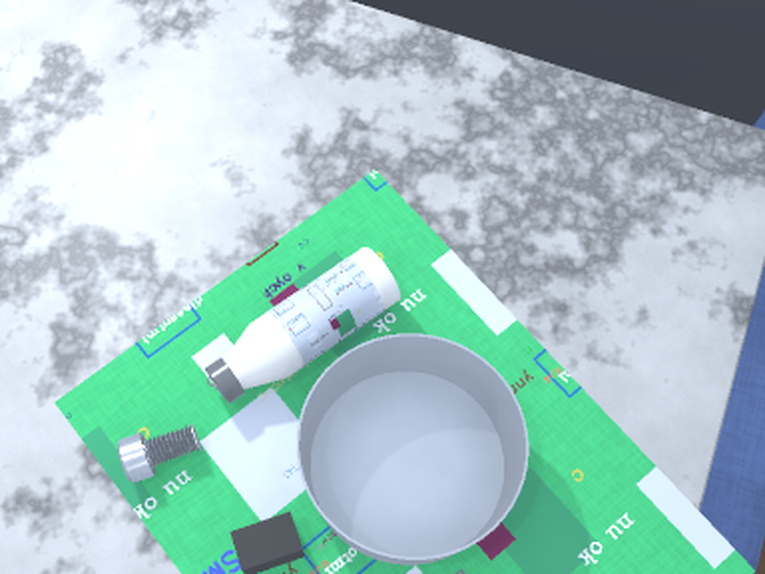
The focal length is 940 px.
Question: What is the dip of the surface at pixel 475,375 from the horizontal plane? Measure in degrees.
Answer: 86°

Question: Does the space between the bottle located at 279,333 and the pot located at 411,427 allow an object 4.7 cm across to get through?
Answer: no

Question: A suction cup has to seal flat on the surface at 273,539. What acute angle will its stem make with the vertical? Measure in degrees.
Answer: 0°

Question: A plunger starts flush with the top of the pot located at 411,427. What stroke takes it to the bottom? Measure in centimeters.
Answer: 6.1 cm

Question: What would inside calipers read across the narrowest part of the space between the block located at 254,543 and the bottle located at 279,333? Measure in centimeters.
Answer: 8.7 cm

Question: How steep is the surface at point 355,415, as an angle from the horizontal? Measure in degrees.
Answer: 0°

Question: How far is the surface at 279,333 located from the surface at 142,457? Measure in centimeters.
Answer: 12.3 cm

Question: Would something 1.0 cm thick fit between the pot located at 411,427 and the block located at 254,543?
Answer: yes

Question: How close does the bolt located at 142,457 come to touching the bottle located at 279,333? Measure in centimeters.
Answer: 2.8 cm

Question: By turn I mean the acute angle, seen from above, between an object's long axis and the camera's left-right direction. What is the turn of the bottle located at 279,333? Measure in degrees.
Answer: 37°

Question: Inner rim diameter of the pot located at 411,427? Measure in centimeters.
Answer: 14.3 cm

